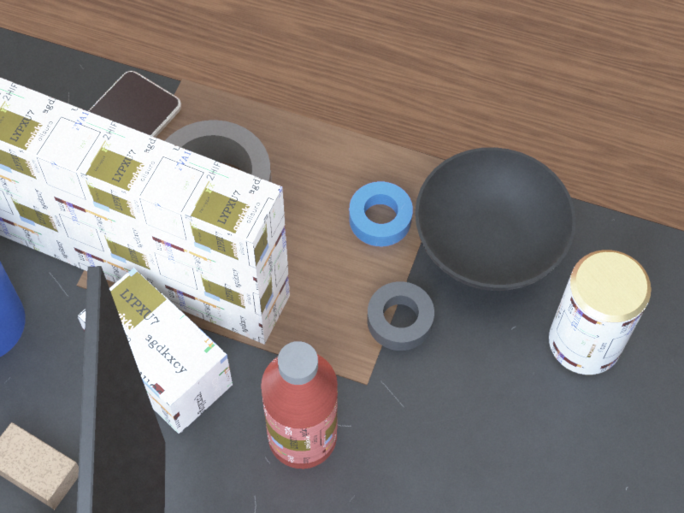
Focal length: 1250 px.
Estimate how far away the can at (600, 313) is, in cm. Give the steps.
Physical size ≈ 6.4 cm
Endpoints: (563, 294), (633, 330)
Apparent size = √((633 − 563)² + (330 − 294)²) = 79 px
Depth = focal length × physical size ÷ apparent size = 1250 × 6.4 ÷ 79 = 101.3 cm
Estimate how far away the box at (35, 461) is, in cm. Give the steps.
Physical size ≈ 4.1 cm
Endpoints: (19, 487), (46, 445)
Apparent size = √((46 − 19)² + (487 − 445)²) = 50 px
Depth = focal length × physical size ÷ apparent size = 1250 × 4.1 ÷ 50 = 102.5 cm
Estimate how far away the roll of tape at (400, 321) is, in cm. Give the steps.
Physical size ≈ 6.3 cm
Endpoints: (400, 281), (400, 350)
Apparent size = 350 − 281 = 69 px
Depth = focal length × physical size ÷ apparent size = 1250 × 6.3 ÷ 69 = 114.1 cm
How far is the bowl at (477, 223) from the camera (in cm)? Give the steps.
Physical size ≈ 14.2 cm
Endpoints: (422, 242), (569, 193)
Apparent size = √((569 − 422)² + (242 − 193)²) = 155 px
Depth = focal length × physical size ÷ apparent size = 1250 × 14.2 ÷ 155 = 114.5 cm
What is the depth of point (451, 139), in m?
2.128
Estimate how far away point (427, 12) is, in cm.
225.1
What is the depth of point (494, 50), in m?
2.213
